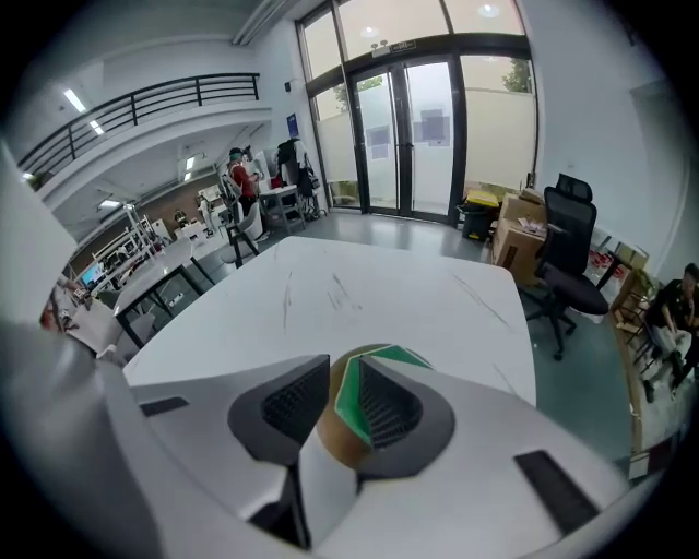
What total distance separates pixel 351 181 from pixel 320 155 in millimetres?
891

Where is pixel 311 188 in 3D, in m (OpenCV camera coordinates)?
(-0.638, -1.566, 2.750)

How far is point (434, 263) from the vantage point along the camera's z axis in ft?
1.152

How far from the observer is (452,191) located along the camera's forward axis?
1.946m

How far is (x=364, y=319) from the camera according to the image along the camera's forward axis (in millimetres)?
261

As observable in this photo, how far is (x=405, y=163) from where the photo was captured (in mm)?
2121

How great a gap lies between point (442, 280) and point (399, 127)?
2700 millimetres

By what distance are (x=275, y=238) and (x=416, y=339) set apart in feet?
9.762

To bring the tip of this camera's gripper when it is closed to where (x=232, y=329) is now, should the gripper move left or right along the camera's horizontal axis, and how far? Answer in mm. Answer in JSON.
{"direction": "left", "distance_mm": 216}

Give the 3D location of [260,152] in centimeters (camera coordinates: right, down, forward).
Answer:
(-197.6, -280.1, 299.5)

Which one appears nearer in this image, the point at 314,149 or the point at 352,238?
the point at 352,238

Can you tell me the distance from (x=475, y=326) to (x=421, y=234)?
2.229 meters

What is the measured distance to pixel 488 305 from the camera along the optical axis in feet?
0.770

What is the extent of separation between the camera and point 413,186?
90.36 inches

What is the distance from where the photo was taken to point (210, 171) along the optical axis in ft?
14.065

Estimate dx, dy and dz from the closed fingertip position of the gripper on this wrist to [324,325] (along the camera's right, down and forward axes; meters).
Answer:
(-0.029, 0.030, 0.154)

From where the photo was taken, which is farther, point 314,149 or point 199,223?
point 199,223

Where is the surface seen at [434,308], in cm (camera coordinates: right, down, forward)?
(14.6, 5.6, 25.5)

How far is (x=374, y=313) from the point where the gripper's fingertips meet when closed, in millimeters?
169

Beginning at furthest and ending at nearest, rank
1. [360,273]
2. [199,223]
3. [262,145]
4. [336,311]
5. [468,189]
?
[199,223] → [262,145] → [468,189] → [360,273] → [336,311]

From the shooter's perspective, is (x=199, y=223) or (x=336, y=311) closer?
(x=336, y=311)

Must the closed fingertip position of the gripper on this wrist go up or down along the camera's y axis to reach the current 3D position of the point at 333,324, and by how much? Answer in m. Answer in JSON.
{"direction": "down", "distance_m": 0.028}

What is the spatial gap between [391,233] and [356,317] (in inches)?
87.48

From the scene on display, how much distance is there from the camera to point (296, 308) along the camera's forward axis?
0.985 feet

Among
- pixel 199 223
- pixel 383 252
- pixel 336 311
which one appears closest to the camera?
pixel 336 311

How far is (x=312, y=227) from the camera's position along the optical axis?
9.548 feet

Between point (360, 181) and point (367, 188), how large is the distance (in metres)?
0.168
